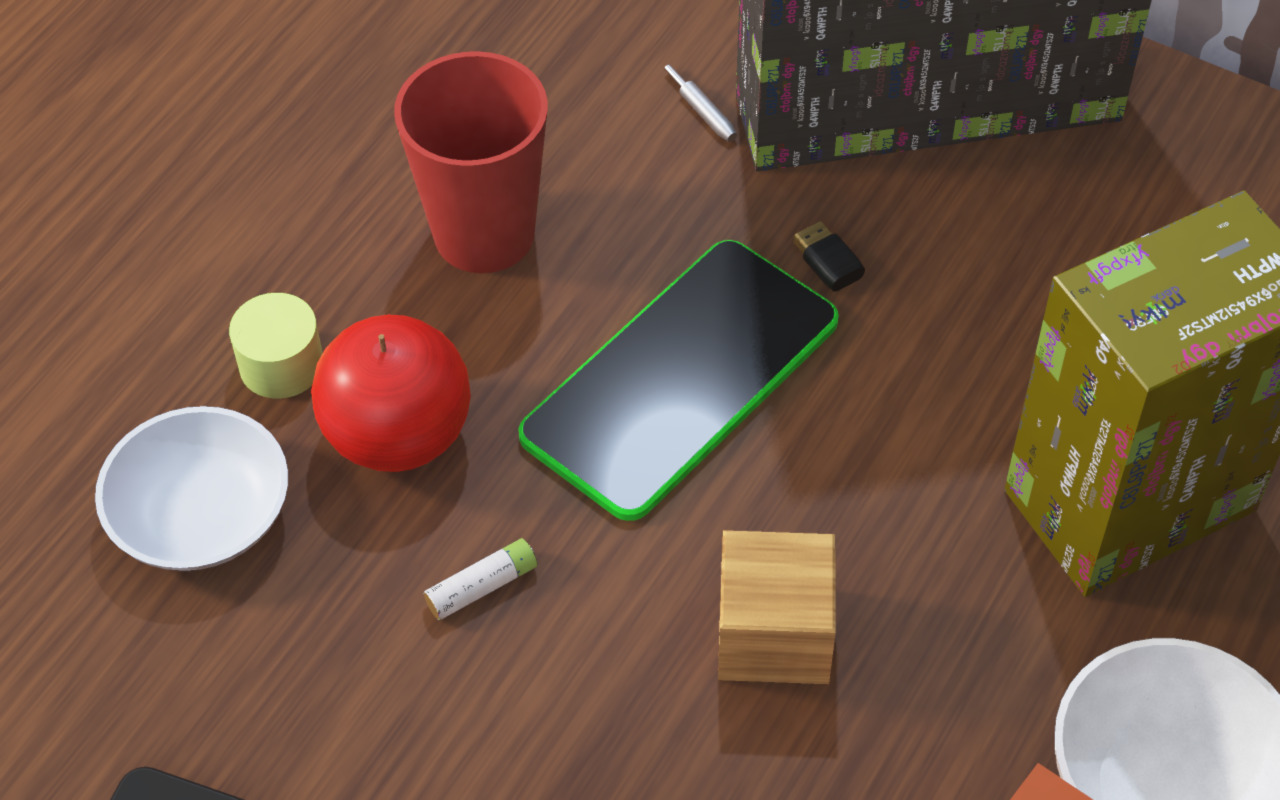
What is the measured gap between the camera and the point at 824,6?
102.9 centimetres

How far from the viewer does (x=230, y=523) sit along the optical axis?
0.996m

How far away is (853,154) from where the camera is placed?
1.118 m

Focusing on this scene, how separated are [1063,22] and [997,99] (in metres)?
0.056

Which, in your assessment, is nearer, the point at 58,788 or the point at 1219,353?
the point at 1219,353

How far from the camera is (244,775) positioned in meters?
0.930

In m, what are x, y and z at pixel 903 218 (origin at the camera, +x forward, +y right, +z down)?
(1.099, 0.130, -0.090)

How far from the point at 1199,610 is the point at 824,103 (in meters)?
0.304

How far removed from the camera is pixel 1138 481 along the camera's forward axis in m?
0.907

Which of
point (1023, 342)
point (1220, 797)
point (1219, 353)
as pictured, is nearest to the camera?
point (1219, 353)

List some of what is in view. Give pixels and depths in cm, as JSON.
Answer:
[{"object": "cylinder", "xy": [276, 344], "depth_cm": 102.2}, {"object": "box", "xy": [1154, 394], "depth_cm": 85.1}]

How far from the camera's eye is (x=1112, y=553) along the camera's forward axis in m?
0.951

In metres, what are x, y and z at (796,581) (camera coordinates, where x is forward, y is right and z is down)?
(0.926, 0.065, 0.076)

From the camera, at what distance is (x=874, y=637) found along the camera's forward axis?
964 millimetres

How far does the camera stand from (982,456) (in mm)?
1018

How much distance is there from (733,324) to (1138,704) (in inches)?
10.29

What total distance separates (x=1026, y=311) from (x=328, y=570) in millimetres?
353

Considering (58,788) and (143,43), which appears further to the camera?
(143,43)
